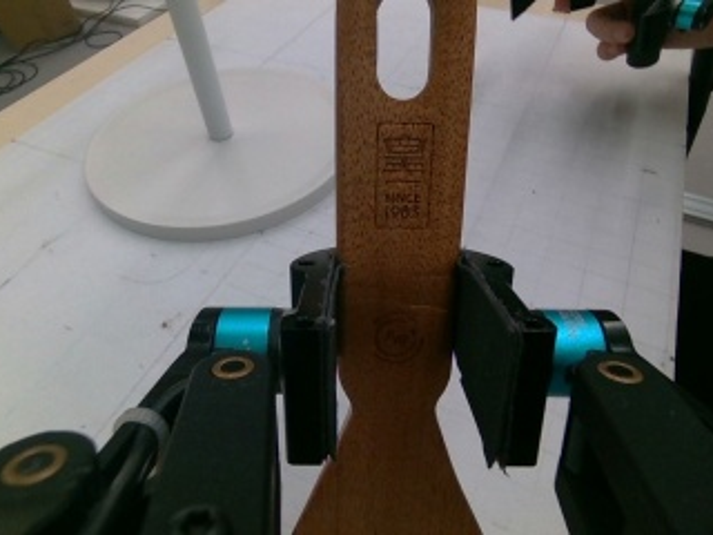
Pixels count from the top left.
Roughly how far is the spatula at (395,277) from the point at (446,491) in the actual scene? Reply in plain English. Straight-line distance, the spatula at (395,277) to the point at (446,491): 4.4 cm.
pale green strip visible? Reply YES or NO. NO.
